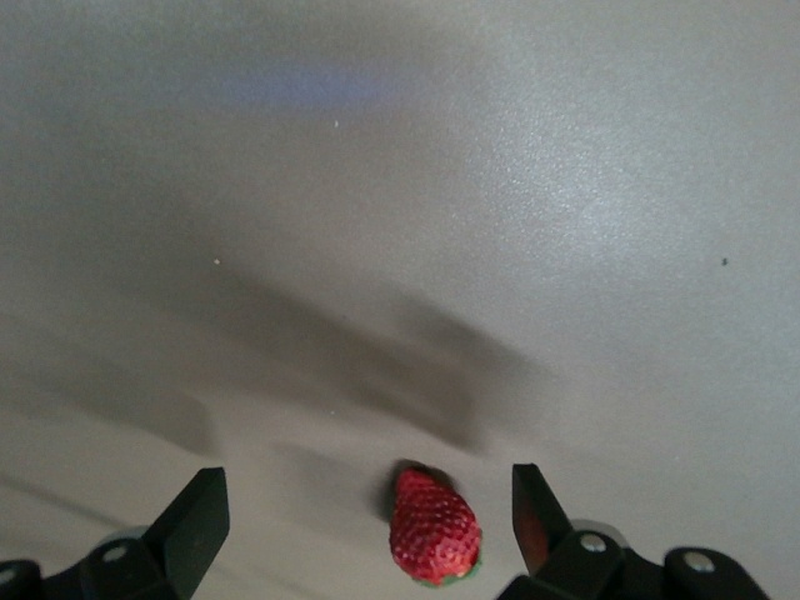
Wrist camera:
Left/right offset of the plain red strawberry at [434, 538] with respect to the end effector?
right 2.1 centimeters

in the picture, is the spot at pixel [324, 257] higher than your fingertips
yes

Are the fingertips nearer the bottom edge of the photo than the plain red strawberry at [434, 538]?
no

